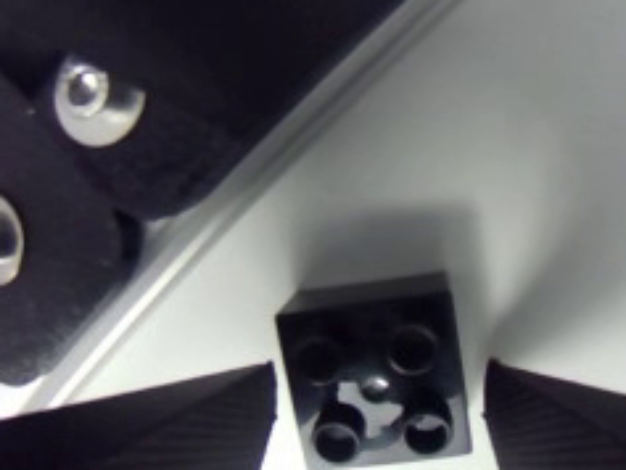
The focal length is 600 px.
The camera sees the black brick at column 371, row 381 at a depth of 12 cm.
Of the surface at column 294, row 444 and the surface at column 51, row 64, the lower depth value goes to the surface at column 51, row 64.
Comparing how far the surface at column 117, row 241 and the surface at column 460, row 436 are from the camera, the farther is the surface at column 460, row 436.
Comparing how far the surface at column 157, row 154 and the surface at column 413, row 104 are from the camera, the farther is the surface at column 413, row 104.
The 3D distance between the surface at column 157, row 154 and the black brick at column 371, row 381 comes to 7 cm.
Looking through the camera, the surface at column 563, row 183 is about 11 cm away.
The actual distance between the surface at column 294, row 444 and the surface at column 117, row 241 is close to 7 cm.
